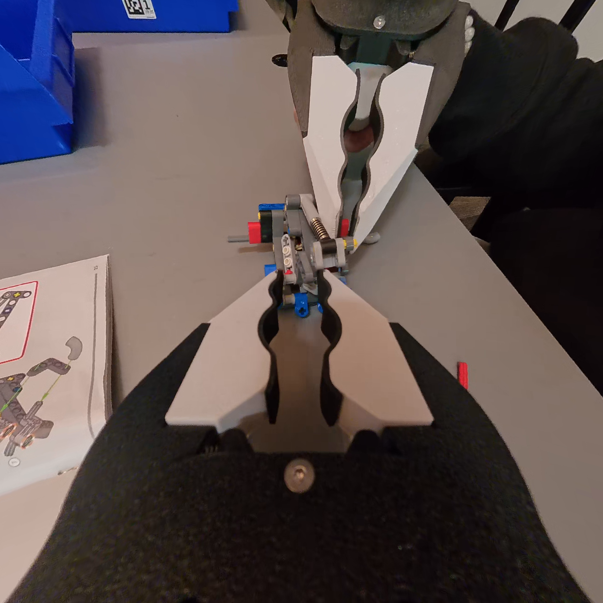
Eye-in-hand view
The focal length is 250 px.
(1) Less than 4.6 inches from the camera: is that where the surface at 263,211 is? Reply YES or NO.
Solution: NO
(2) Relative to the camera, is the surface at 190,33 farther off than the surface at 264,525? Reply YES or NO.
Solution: YES
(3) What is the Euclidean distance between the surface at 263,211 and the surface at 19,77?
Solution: Approximately 8 inches
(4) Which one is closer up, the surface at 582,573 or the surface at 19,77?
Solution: The surface at 582,573
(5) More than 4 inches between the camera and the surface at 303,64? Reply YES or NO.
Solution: YES
